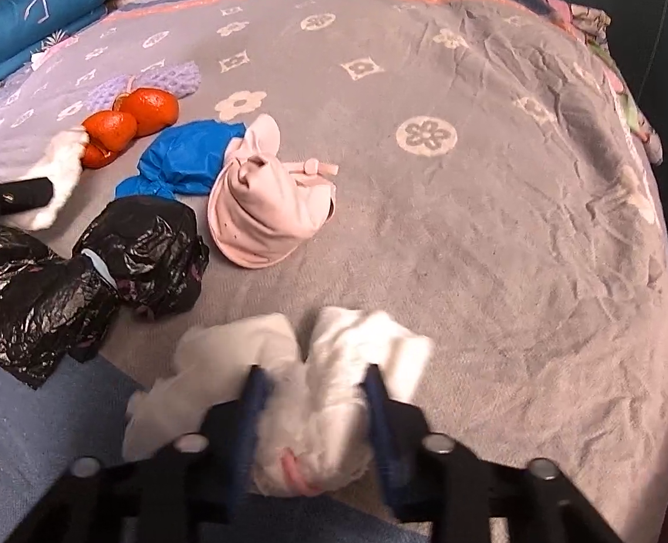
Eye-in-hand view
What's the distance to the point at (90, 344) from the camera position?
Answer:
Estimated at 0.138 m.
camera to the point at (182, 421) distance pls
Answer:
It's roughly 0.104 m from the lens.
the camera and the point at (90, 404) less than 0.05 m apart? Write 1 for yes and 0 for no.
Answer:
0
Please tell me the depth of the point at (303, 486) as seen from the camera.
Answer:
0.094 m or so.
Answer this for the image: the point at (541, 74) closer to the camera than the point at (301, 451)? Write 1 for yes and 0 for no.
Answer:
0
